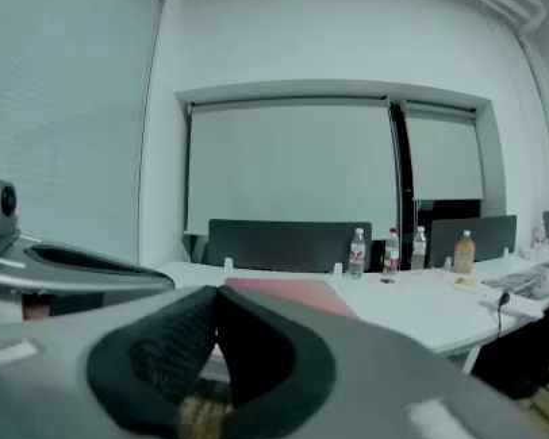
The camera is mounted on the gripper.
[INFO] farther one between point (146,138) and point (192,160): Point (192,160).
[INFO] camera proximity point (327,164) vs point (194,238): Point (327,164).
[INFO] z offset point (218,251) from point (208,282): 0.186m.
[INFO] range point (218,251) to point (192,160): 0.587m.
[INFO] point (296,134) camera distance: 1.134m.
